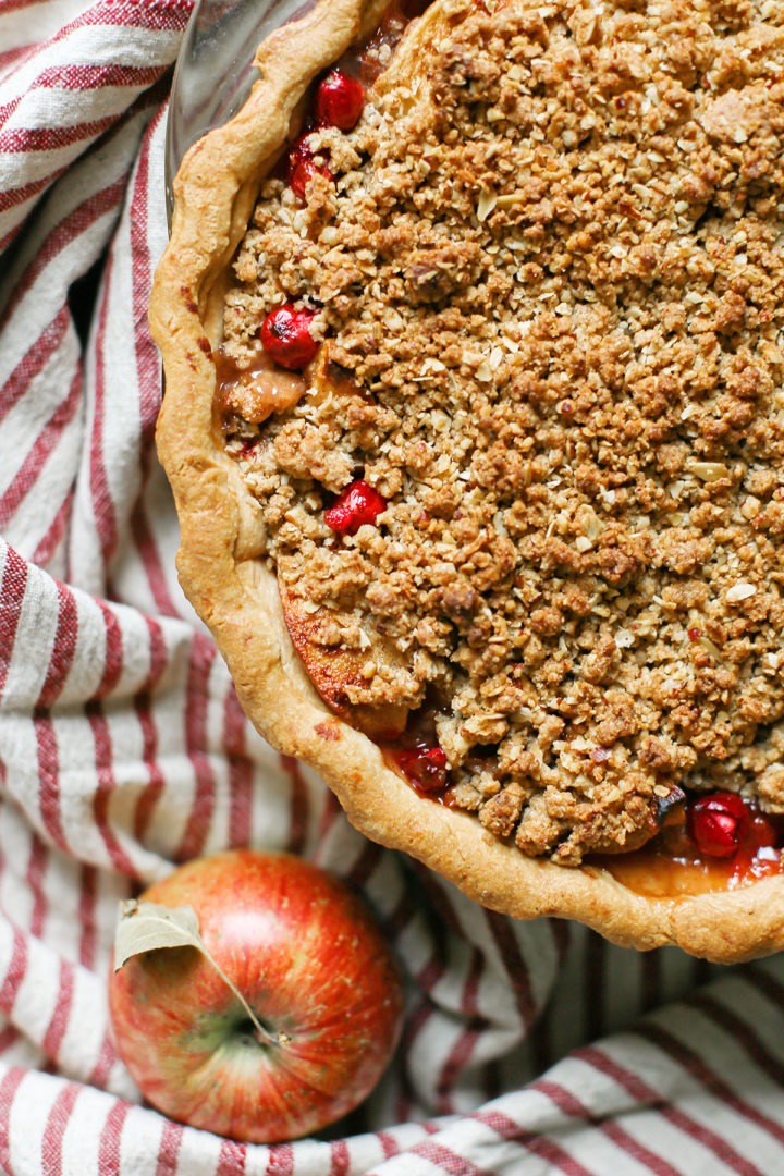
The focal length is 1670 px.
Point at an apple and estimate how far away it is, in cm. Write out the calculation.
Pixel: (283, 989)
Endpoints: (196, 1126), (323, 871)
Size in pixels = √((323 − 196)² + (1126 − 871)²) = 285 px
True size ≈ 7.4 cm
Distance = focal length × true size ÷ size in pixels = 1670 × 7.4 ÷ 285 = 43.4 cm
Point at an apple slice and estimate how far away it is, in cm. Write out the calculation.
Pixel: (345, 666)
Endpoints: (278, 577), (400, 733)
Size in pixels = √((400 − 278)² + (733 − 577)²) = 198 px
True size ≈ 4.5 cm
Distance = focal length × true size ÷ size in pixels = 1670 × 4.5 ÷ 198 = 38.0 cm
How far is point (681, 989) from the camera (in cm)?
46.8
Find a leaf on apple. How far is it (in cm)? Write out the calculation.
Pixel: (171, 935)
Endpoints: (120, 905), (284, 1033)
Size in pixels = √((284 − 120)² + (1033 − 905)²) = 208 px
True size ≈ 5.3 cm
Distance = focal length × true size ÷ size in pixels = 1670 × 5.3 ÷ 208 = 42.6 cm
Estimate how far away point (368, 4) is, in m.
0.37
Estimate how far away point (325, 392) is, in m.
0.37
